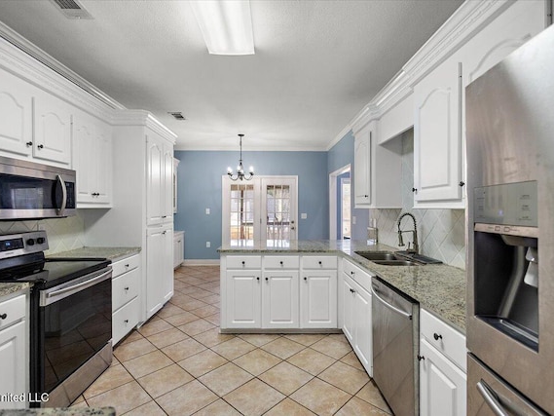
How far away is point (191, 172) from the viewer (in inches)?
240

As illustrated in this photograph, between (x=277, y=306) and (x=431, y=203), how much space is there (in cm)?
172

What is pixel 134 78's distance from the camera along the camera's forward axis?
9.12ft

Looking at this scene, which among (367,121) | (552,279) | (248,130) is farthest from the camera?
(248,130)

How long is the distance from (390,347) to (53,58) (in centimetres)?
332

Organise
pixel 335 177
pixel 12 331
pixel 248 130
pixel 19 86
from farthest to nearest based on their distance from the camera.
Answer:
1. pixel 335 177
2. pixel 248 130
3. pixel 19 86
4. pixel 12 331

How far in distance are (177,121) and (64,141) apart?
2098mm

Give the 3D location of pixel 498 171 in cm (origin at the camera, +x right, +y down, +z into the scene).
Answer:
(58, -9, 75)

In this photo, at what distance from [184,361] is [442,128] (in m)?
2.52

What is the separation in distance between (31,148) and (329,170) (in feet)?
16.1

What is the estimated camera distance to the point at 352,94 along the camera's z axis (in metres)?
3.19

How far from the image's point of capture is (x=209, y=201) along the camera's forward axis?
6.12 meters

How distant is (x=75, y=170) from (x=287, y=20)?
2106mm

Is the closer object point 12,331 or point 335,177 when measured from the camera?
point 12,331

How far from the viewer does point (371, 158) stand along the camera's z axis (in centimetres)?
295

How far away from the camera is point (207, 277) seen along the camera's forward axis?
515cm

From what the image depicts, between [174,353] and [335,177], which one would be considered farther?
[335,177]

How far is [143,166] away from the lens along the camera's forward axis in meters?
3.01

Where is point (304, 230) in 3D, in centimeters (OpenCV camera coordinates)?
(59, 48, 620)

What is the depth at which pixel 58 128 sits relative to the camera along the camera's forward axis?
2.26m

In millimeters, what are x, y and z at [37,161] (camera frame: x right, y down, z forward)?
(-1741, -340, 2067)

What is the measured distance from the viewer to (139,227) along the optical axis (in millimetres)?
2978

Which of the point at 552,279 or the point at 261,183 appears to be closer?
the point at 552,279
